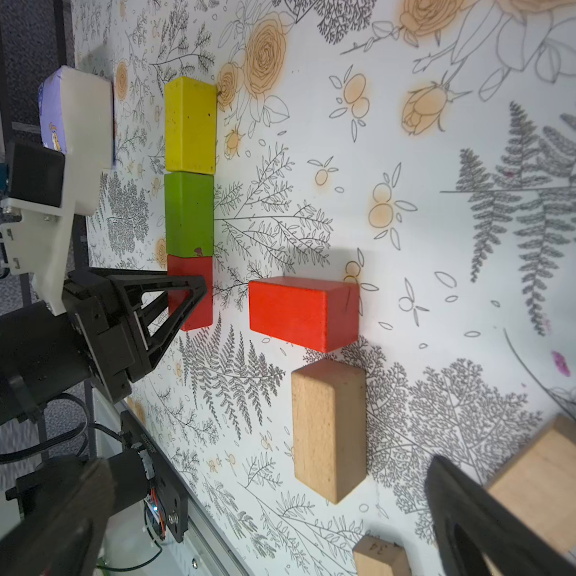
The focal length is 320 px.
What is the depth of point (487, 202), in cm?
12.5
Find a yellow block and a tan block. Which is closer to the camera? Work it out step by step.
Yellow block: at (190, 97), depth ≈ 23.4 cm
Tan block: at (328, 385), depth ≈ 15.8 cm
Depths: 15.8 < 23.4
Answer: tan block
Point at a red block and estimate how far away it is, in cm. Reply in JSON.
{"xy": [303, 310], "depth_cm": 16.4}
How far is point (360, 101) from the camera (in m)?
0.160
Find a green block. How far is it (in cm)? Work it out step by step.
Pixel: (187, 188)
Endpoints: (165, 214), (213, 214)
Apparent size = 213 − 165 = 48 px
Actual size ≈ 3.8 cm
Depth = focal length × actual size / apparent size = 320 × 3.8 / 48 = 25.3 cm
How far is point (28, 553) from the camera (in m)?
0.063
